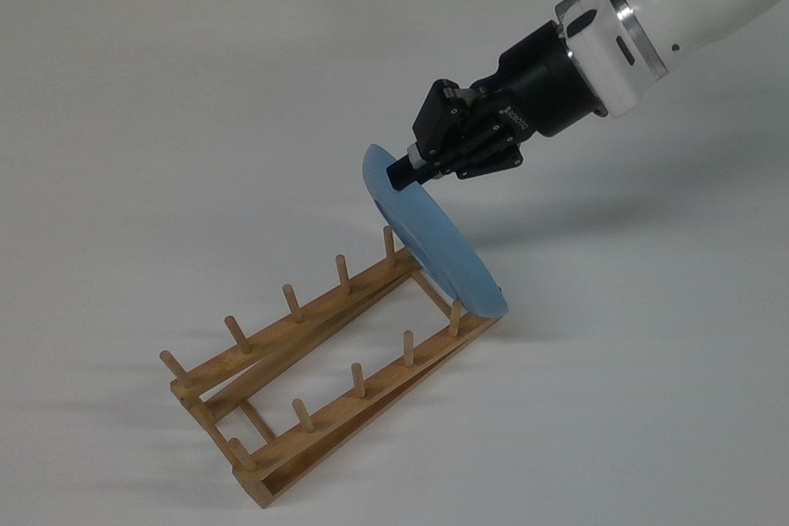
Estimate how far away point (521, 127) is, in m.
0.688
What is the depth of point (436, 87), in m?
0.638
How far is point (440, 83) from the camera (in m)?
0.637
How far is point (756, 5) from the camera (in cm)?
59.8
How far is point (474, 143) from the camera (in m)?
0.673
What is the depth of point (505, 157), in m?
0.716
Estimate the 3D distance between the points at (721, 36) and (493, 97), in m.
0.169
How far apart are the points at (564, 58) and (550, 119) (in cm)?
4.6
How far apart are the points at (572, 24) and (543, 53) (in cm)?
3.8
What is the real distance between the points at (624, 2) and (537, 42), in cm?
6.9
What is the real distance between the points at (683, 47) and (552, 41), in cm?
9.3
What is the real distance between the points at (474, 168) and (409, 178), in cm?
5.7
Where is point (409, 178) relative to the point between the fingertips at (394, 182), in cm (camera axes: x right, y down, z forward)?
1.3, -0.1, -1.6
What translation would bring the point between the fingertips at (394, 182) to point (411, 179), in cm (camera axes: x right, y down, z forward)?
1.4, -0.1, -1.5
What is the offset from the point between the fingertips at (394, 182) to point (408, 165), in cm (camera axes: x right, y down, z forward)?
1.2, -1.1, -2.2
